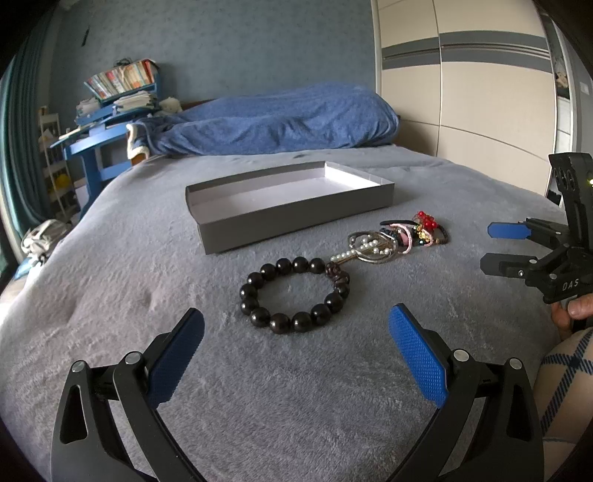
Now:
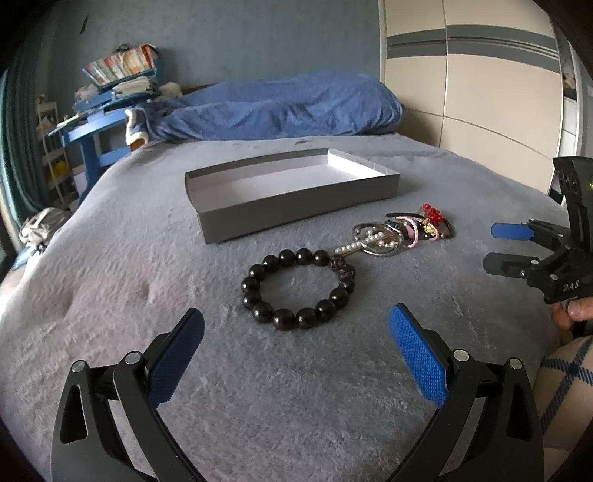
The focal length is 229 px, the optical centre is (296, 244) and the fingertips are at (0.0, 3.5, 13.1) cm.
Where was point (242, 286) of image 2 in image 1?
[240, 292]
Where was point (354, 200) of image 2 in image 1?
[350, 210]
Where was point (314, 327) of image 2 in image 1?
[310, 331]
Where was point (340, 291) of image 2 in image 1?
[334, 296]
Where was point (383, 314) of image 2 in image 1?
[379, 318]
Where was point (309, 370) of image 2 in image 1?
[304, 371]
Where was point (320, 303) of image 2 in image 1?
[315, 308]
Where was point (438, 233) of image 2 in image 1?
[432, 238]
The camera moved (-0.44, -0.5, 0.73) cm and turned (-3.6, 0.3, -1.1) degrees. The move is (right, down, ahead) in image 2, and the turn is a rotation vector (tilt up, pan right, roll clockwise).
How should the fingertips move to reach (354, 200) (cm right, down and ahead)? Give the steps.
In image 1: (350, 210)
Lens distortion: small
Corrected for the turn = (350, 210) rotated by (3.6, -0.3, 1.1) degrees = (350, 196)
Parallax in x = 350 - 354 = -4 px, too small to triangulate
Depth ≈ 28.7 cm
Right of the camera ≈ 7.5 cm
Down from the camera ≈ -5.8 cm
Offset = (right, down, depth) - fingertips = (7.5, -5.8, 28.7) - (0.0, 3.5, 13.1) = (7.5, -9.3, 15.6) cm
If I closed now, would that point be between the fingertips? no
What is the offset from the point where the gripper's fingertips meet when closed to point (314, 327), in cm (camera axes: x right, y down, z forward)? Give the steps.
In image 1: (310, 331)
Lens distortion: small
Corrected for the turn = (310, 331) rotated by (3.6, -0.3, 1.1) degrees = (307, 315)
Parallax in y = 315 - 327 = -12 px
Pixels from centre = 315 - 244 = 71 px
Depth = (focal length × move down - pixels from centre × move ahead) / parallax = (229 × (-0.5) - 71 × 0.73) / (-12) = (-114.5 - 51.83) / (-12) = -166.33 / (-12) = 13.9 cm
Right of the camera ≈ 1.2 cm
Down from the camera ≈ 5.3 cm
Offset = (right, down, depth) - fingertips = (1.2, 5.3, 13.9) - (0.0, 3.5, 13.1) = (1.2, 1.8, 0.8) cm
If I closed now, would that point be between the fingertips? no
